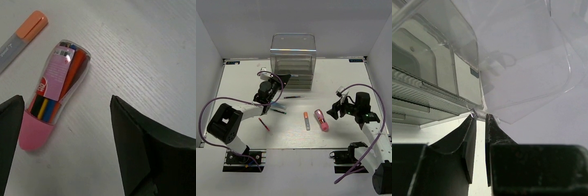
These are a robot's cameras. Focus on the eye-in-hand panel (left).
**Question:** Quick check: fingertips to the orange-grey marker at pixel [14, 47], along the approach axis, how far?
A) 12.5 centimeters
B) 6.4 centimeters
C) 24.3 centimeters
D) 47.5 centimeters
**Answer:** A

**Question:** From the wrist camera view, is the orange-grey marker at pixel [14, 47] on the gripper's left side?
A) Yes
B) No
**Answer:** A

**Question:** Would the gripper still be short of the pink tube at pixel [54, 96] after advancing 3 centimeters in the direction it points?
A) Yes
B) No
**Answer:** A

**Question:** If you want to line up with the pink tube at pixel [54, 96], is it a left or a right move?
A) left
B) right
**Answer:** A

